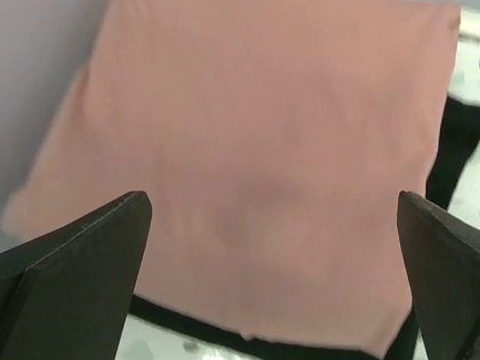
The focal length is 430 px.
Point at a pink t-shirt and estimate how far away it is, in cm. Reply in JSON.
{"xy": [266, 136], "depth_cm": 26.2}
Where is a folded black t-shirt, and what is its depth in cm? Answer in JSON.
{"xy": [460, 142], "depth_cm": 27.8}
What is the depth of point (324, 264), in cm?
23.8
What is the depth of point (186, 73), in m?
0.27
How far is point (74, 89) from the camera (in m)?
0.27
